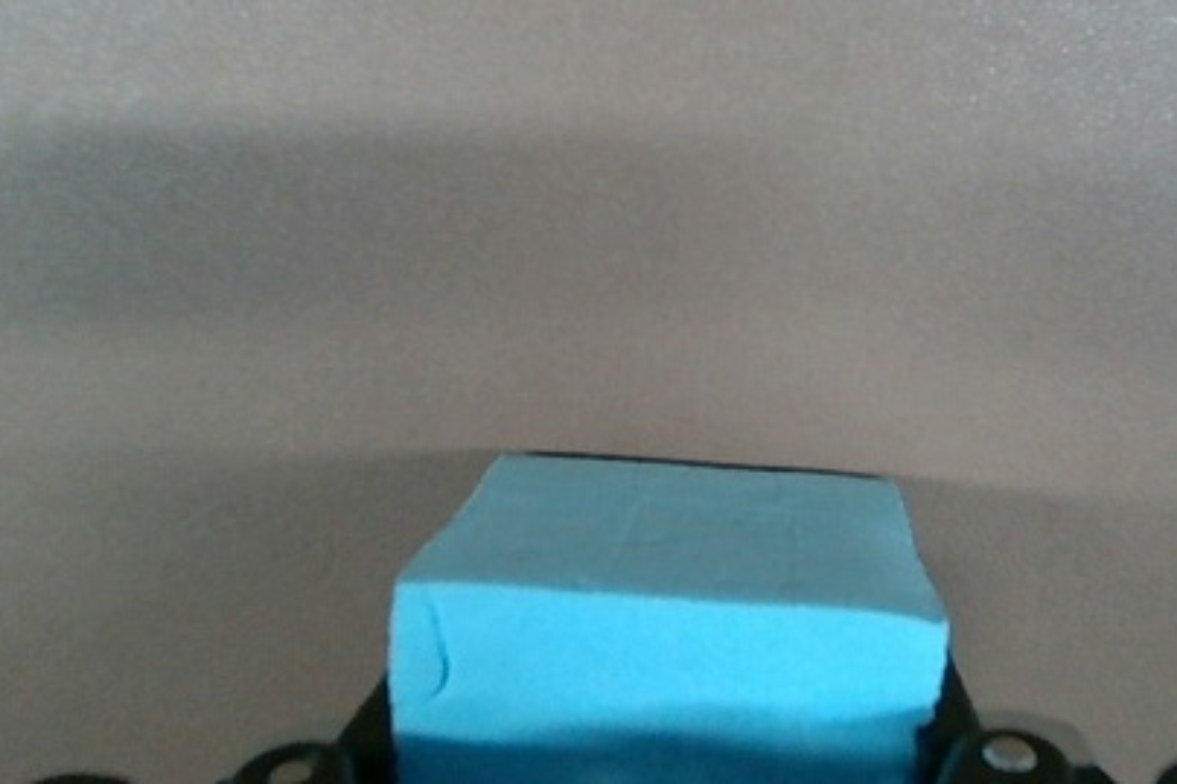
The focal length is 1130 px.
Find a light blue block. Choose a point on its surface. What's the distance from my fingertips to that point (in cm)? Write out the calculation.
Where the fingertips would meet: at (681, 642), depth ≈ 16.4 cm
Light blue block: at (668, 671), depth ≈ 12.2 cm
Forward = object depth - fingertip depth = 12.2 - 16.4 = -4.2 cm
Right of the fingertips ≈ 0.1 cm
Down from the fingertips ≈ -1.2 cm
Distance = √(forward² + right² + down²) = √((-4.2)² + 0.1² + (-1.2)²) = 4.4 cm
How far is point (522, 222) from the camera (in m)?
0.175
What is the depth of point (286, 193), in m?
0.175
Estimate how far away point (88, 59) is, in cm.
17.3
